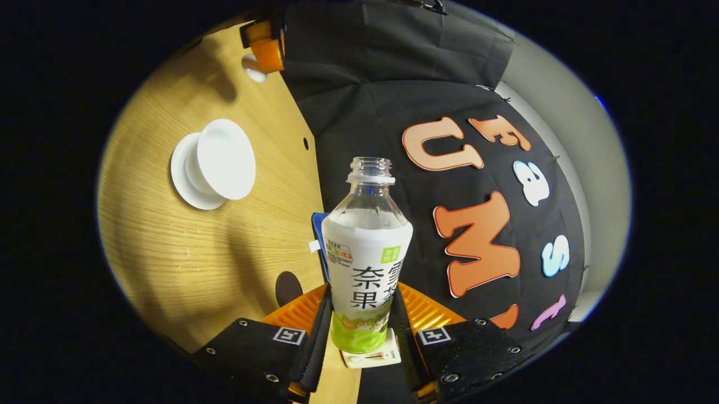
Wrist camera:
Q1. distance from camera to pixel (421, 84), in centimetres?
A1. Approx. 61.5 centimetres

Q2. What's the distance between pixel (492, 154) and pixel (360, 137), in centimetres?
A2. Approx. 57.8 centimetres

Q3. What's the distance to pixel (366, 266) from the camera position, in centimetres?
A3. Approx. 9.0 centimetres

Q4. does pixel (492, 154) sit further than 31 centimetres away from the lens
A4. Yes

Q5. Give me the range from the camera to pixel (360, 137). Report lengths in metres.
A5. Approx. 0.685 metres

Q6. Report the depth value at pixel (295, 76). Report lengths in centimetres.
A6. Approx. 62.6 centimetres

